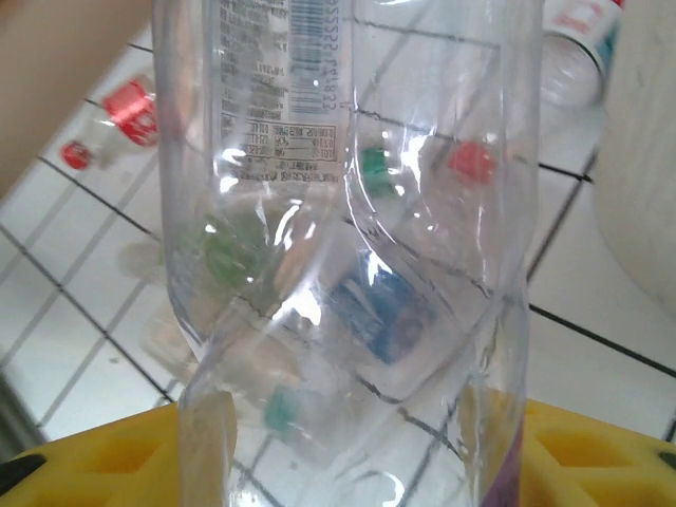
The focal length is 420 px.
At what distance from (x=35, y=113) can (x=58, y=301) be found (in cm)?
32.1

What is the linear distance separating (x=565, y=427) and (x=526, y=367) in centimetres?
19.8

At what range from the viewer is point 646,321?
243 millimetres

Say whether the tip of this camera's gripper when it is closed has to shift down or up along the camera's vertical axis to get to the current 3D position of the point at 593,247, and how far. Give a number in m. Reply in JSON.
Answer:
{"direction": "up", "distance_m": 0.041}

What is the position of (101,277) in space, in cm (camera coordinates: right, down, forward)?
(-24.2, 2.0, 42.5)

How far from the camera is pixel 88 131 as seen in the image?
463mm

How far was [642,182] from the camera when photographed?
188mm

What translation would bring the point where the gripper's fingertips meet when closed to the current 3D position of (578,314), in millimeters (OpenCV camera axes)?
(147, 1, 164)

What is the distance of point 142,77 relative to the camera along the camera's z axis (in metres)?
0.432

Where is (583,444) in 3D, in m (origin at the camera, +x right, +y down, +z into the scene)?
(0.041, 0.031, 0.069)

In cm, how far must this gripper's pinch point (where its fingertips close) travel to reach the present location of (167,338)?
31.3

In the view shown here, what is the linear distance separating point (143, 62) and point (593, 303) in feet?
1.939

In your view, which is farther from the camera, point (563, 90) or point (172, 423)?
point (563, 90)

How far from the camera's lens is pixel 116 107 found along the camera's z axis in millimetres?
427

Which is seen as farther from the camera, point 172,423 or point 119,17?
point 119,17

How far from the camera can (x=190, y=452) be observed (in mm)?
68

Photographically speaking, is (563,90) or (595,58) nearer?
(595,58)

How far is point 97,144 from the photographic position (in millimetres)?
469

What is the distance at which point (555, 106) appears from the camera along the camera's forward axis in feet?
1.032

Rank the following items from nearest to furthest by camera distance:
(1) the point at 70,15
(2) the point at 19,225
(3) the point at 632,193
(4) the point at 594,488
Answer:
(4) the point at 594,488 → (3) the point at 632,193 → (2) the point at 19,225 → (1) the point at 70,15

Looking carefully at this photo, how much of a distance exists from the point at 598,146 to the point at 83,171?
54.1 cm

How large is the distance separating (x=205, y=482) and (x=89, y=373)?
0.375 meters

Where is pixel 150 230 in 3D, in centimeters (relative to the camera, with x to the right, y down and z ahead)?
(-19.1, -2.8, 42.5)

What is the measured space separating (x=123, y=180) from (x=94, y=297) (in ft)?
0.460

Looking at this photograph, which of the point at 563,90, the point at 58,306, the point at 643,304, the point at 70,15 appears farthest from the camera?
the point at 70,15

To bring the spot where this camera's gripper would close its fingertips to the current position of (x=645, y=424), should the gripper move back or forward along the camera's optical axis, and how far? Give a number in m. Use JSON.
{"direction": "forward", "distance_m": 0.132}

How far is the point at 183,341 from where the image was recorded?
356mm
